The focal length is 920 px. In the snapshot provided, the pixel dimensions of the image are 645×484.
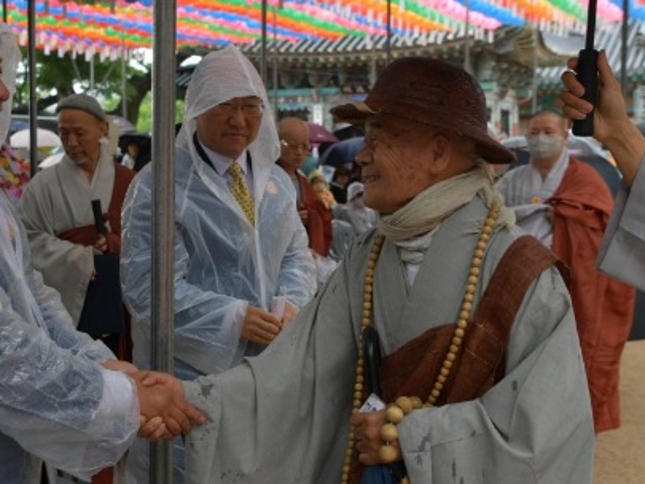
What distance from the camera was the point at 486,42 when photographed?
1656cm

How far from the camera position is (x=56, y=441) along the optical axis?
1700mm

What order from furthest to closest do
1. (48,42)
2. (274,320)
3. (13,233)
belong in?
(48,42) > (274,320) > (13,233)

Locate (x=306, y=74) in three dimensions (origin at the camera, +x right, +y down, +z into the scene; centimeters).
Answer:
(-36, -364, 1989)

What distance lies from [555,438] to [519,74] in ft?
58.3

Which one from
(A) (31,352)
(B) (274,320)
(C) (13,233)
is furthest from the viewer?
(B) (274,320)

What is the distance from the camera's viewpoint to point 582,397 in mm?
1710

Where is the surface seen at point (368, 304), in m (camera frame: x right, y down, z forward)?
(0.09, 0.13, 1.92)

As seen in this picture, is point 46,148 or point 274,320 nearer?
point 274,320

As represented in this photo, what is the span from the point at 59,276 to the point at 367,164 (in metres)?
2.16

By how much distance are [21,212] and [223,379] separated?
249cm

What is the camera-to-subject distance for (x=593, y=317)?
4.90 metres

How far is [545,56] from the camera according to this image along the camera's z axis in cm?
1785

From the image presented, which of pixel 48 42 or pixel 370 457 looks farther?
pixel 48 42

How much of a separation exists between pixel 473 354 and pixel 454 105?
48 cm

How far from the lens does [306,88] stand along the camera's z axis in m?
20.2

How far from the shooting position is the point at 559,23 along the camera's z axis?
11.3 m

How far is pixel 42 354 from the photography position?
1.66 metres

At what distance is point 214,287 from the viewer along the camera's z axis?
109 inches

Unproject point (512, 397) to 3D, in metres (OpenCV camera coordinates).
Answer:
(0.34, 0.28, 1.67)

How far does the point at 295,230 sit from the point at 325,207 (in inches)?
96.0

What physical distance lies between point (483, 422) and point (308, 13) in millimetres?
10606

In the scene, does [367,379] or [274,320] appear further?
[274,320]
